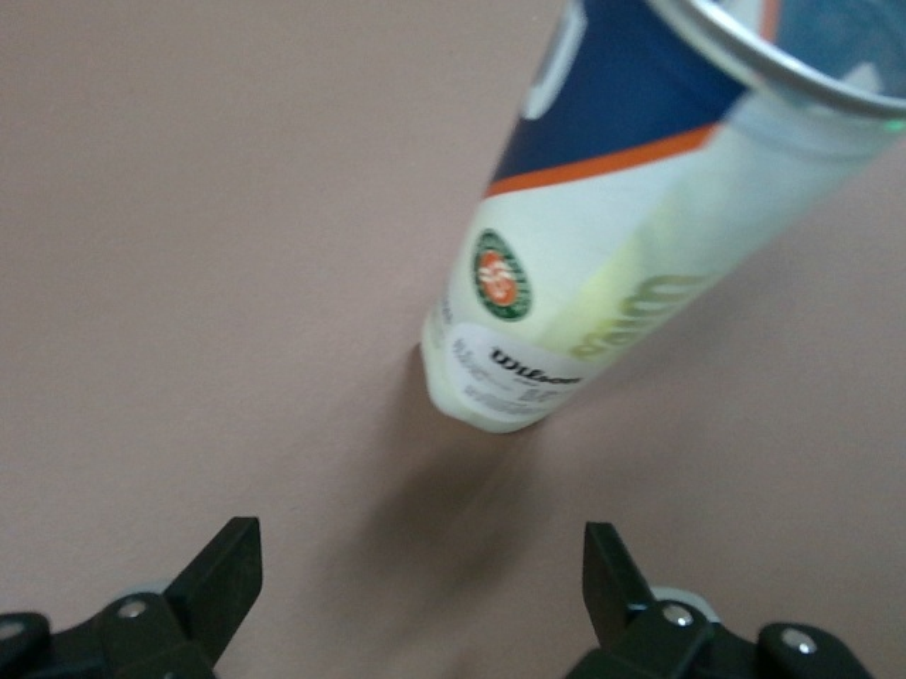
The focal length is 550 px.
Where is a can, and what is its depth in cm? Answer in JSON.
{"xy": [566, 313], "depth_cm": 15.7}
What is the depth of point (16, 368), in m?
0.227
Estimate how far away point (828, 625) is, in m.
0.267
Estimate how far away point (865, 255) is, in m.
0.389
